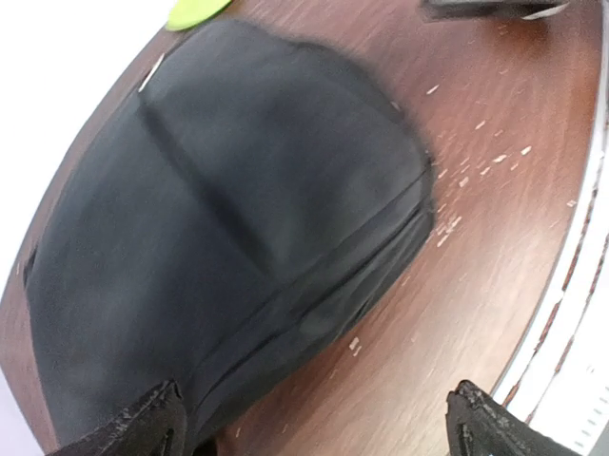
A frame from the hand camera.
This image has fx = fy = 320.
How far does the point seen at (219, 237) lie from the point of view of this shot?
Answer: ~18.9cm
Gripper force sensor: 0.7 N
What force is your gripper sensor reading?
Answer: 0.7 N
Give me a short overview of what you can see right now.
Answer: A large piece of dark fabric lies on a shiny reddish-brown wooden surface. Part of a yellow-green object shows at the top edge, and another dark object is partly visible at the top right. Two dark, textured gripper tips appear along the bottom edge.
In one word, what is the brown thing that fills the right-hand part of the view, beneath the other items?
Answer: Table
In this picture, how far from the camera is point (247, 196)?
Answer: ~18.8cm
please estimate depth for point (257, 286)
Answer: ~18.0cm
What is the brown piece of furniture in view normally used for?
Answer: Placing things on
how far the point seen at (219, 237) from the brown table seen at (495, 247)
Answer: ~22.3cm
